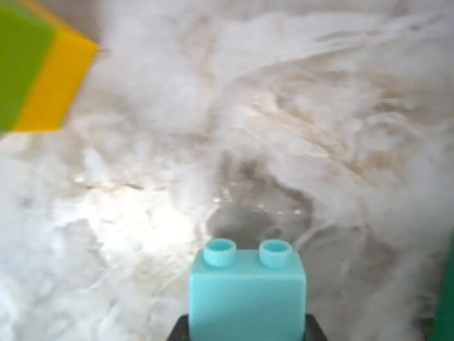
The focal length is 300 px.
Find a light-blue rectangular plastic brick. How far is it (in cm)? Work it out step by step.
Pixel: (248, 287)
Endpoints: (189, 324), (304, 326)
Span in the image = sqrt((304 - 189)**2 + (326 - 324)**2) = 115 px
Physical span ~ 3.1 cm
Distance = focal length * physical span / span in the image = 300 * 3.1 / 115 = 8.1 cm
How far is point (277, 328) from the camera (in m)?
0.081
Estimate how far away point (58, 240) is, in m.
0.110
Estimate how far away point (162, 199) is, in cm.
10.4
